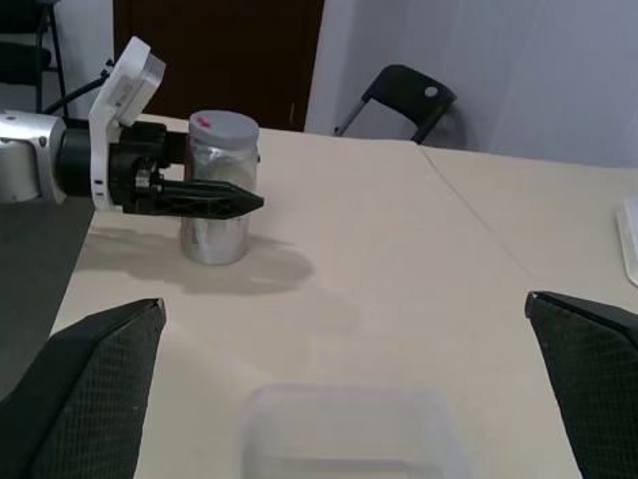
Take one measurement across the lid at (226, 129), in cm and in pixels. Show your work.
Real size ≈ 4.8 cm
Edge pixels: (188, 124), (258, 134)
Size in pixels = √((258 - 188)² + (134 - 124)²) = 71 px
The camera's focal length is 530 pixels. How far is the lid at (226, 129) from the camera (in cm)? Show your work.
Depth = focal length × real size / size in pixels = 530 × 4.8 / 71 = 35.8 cm
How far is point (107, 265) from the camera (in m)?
0.386
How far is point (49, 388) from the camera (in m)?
0.064
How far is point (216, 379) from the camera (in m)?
0.309
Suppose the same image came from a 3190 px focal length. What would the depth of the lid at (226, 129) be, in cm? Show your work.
Depth = focal length × real size / size in pixels = 3190 × 4.8 / 71 = 215.7 cm
